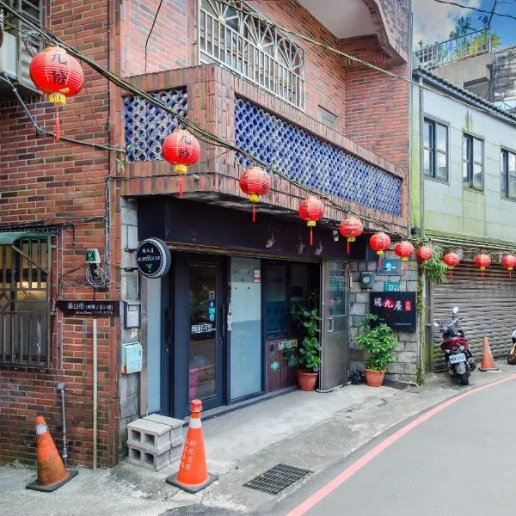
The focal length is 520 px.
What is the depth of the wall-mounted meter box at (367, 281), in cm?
1104.7
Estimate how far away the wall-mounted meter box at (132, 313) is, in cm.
623.0
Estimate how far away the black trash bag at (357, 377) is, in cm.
1078.9
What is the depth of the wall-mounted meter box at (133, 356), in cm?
612.5
